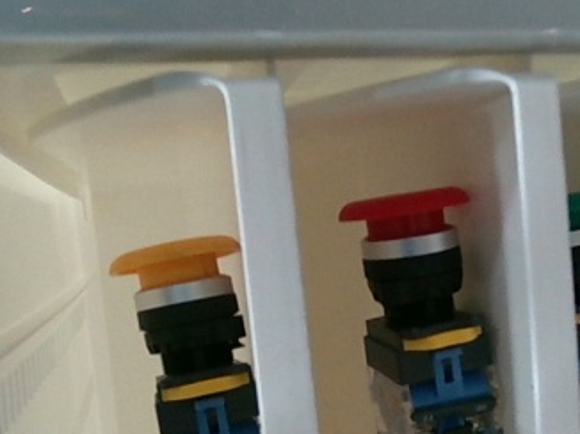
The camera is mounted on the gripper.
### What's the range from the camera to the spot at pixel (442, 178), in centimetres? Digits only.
21.3

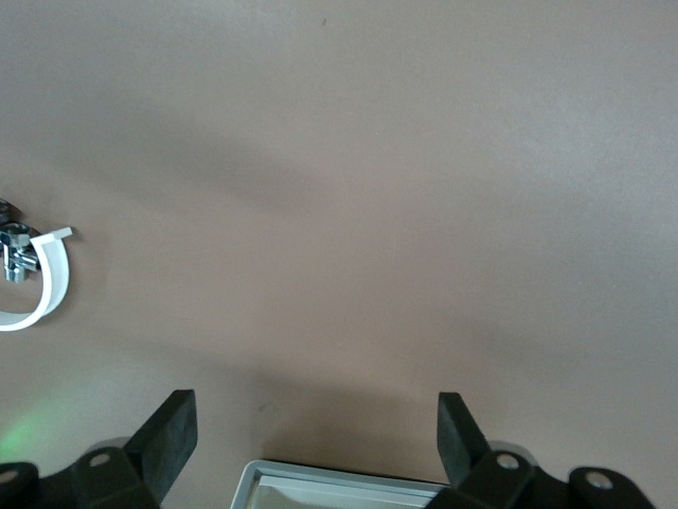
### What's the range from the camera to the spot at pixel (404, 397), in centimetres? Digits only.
43.3

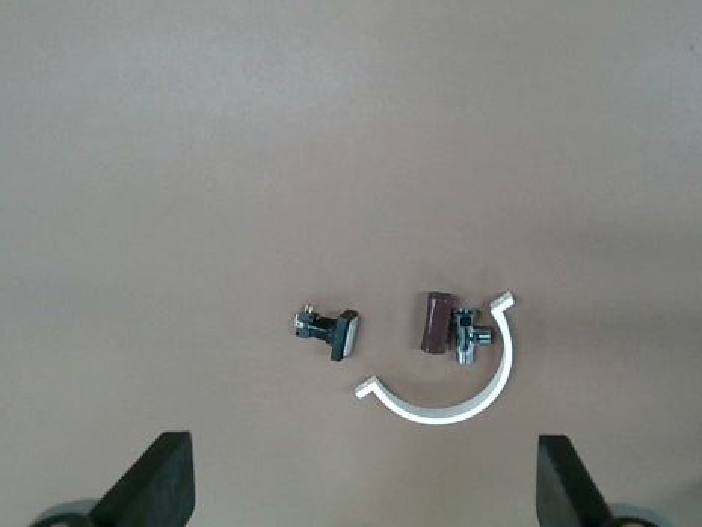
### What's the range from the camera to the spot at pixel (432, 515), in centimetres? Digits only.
68.3

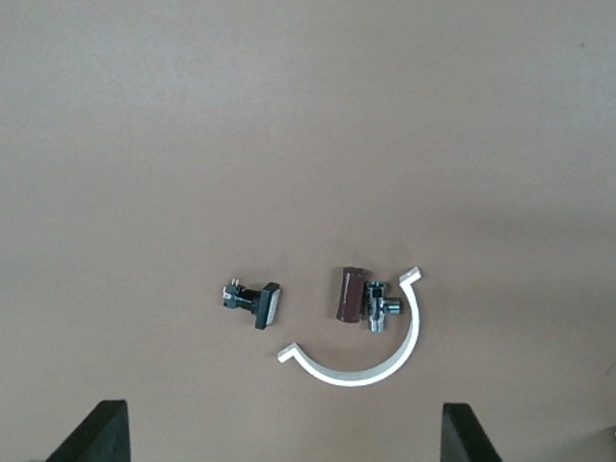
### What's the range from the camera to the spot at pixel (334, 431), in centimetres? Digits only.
67.5

